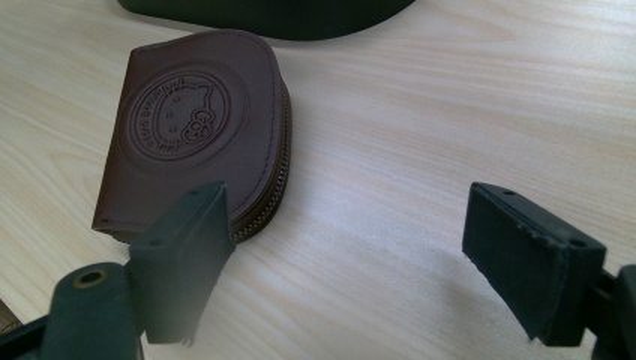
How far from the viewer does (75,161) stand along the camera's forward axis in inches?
7.96

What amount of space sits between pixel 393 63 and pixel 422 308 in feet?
0.412

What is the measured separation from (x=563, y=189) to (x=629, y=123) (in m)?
0.042

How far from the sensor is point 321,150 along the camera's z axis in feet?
0.538

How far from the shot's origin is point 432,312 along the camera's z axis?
121mm

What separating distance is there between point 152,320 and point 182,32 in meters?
0.230

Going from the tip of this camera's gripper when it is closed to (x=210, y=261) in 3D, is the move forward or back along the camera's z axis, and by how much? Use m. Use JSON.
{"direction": "back", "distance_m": 0.029}

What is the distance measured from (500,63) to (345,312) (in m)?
0.142

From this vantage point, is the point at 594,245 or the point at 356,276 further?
the point at 356,276

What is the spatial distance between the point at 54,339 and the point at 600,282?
9.7cm

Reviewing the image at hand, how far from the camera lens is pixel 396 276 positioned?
0.424 feet

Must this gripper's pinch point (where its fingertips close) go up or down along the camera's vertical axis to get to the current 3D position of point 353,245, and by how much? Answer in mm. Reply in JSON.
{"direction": "down", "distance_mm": 19}

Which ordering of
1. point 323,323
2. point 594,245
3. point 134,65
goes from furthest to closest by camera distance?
point 134,65
point 323,323
point 594,245

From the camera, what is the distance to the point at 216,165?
0.137 meters

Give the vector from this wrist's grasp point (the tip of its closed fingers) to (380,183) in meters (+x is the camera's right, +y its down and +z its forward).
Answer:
(0.020, -0.007, 0.036)

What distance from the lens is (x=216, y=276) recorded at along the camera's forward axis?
3.48 inches

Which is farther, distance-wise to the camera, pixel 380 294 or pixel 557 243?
pixel 380 294

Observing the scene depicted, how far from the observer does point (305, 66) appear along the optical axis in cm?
19.2

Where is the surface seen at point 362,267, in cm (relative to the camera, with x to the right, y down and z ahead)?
(1.9, 3.6, 13.4)

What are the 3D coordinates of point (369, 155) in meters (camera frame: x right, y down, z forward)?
(0.025, -0.012, 0.157)

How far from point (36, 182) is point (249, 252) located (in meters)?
0.157

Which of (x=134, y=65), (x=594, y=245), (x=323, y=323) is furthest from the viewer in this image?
(x=134, y=65)

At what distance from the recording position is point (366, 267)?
134mm

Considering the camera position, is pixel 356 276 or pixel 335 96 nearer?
pixel 356 276

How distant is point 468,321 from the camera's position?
0.117 metres

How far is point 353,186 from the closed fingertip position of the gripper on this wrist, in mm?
40

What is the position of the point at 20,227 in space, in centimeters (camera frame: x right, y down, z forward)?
(-17.1, 2.7, 18.7)
